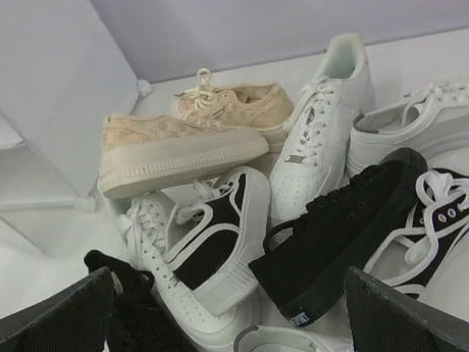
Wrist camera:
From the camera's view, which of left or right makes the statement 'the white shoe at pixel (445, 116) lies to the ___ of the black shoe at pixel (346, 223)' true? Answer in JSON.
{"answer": "right"}
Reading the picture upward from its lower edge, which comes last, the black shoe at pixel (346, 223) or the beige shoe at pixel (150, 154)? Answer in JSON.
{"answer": "the beige shoe"}
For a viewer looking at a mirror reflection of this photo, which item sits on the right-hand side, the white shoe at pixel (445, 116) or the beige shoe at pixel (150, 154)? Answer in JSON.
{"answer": "the beige shoe"}
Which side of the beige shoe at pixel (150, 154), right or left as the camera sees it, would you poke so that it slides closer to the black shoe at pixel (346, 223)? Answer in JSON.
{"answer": "left"}
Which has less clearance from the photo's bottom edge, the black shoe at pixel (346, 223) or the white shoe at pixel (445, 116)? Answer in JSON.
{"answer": "the black shoe"}
